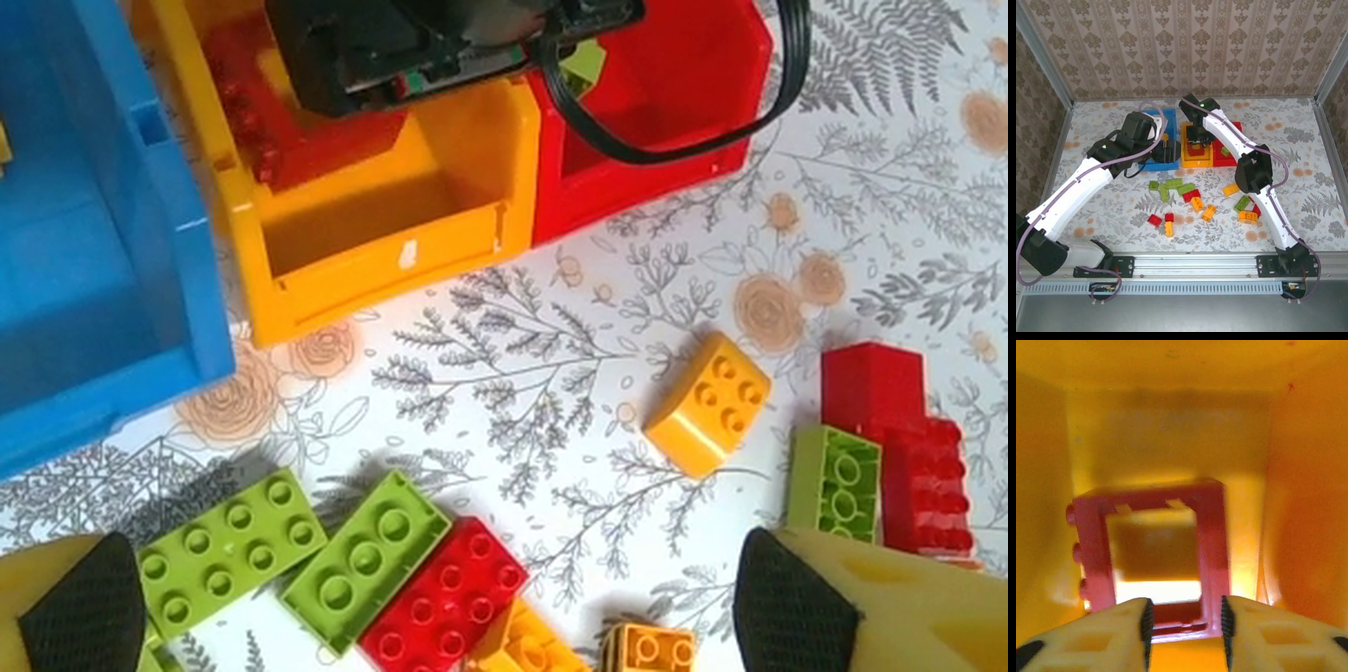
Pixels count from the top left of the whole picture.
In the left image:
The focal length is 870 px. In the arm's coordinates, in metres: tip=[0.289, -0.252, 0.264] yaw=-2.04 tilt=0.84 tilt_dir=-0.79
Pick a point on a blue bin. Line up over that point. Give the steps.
Blue bin: pixel (147, 121)
Where the gripper would land: (221, 563)
Gap right in the picture ≈ -0.036 m
Gap up in the picture ≈ 0.118 m
Picture right, in the arm's axes = (cos(yaw), sin(yaw)) = (cos(-2.04), sin(-2.04)) = (-0.452, -0.892)
Picture up, in the arm's axes = (-sin(yaw), cos(yaw)) = (0.892, -0.452)
Move = gap right · picture right + gap up · picture up = -0.036 · (-0.452, -0.892) + 0.118 · (0.892, -0.452) = (0.122, -0.021) m
Goal = tip + move = (0.289, -0.252) + (0.122, -0.021) = (0.411, -0.273) m
Distance to move = √(0.122² + (-0.021)²) = 0.124 m
Lined up to begin with (within 0.02 m)? 0.124 ≥ 0.02, so no
